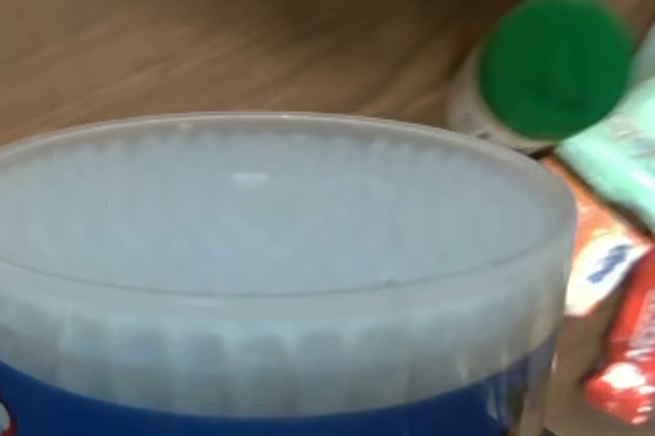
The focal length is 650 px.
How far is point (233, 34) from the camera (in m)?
0.40
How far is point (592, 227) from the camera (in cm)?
34.3
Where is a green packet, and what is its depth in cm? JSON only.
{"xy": [640, 156], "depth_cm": 34.5}
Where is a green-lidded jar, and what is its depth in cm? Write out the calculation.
Location: (544, 76)
Edges: (477, 50), (621, 95)
Size in pixels = sqrt((621 - 477)**2 + (95 - 50)**2) = 151 px
Actual size ~ 6.7 cm
Depth = focal length * actual size / size in pixels = 650 * 6.7 / 151 = 28.8 cm
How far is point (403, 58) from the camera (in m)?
0.39
